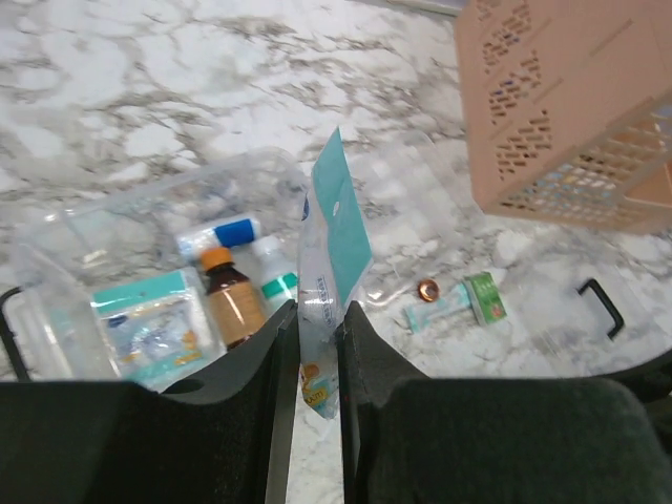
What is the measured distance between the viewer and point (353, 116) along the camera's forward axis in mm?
529

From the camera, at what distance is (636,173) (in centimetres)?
45.1

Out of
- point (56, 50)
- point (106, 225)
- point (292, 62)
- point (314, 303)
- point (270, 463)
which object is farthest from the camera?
point (292, 62)

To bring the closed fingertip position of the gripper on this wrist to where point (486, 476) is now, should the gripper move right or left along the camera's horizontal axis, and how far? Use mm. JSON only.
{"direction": "right", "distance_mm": 18}

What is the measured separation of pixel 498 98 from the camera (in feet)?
1.711

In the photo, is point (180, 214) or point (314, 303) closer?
point (314, 303)

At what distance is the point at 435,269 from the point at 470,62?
0.314 meters

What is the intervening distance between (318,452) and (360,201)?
0.280 metres

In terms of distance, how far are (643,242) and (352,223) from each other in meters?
0.691

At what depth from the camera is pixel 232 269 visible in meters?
0.393

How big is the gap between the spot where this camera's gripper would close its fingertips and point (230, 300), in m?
0.243

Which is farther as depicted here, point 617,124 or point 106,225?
point 106,225

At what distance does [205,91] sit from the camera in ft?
1.553

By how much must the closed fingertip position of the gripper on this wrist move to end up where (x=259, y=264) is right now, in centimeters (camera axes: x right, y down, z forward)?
(-7.2, -1.2, 25.9)

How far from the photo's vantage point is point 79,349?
0.365m

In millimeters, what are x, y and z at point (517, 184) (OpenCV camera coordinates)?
(206, -85, 477)

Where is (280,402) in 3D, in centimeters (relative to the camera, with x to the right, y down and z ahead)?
(-1.2, 3.1, 8.7)

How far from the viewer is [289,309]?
0.430ft

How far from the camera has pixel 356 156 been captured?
0.513 m

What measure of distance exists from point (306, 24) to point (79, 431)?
0.611m

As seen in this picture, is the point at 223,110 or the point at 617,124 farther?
the point at 223,110

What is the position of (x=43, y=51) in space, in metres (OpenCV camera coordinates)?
(-0.312, -0.216, 0.429)

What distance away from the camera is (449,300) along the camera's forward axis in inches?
19.30

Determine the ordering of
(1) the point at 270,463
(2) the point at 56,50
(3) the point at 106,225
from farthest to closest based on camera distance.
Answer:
(2) the point at 56,50, (3) the point at 106,225, (1) the point at 270,463

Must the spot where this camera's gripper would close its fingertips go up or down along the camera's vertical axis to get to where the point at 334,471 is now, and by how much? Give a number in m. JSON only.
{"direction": "down", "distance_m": 0.193}

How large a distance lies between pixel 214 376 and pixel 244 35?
53.6 cm

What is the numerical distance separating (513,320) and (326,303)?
1.482 ft
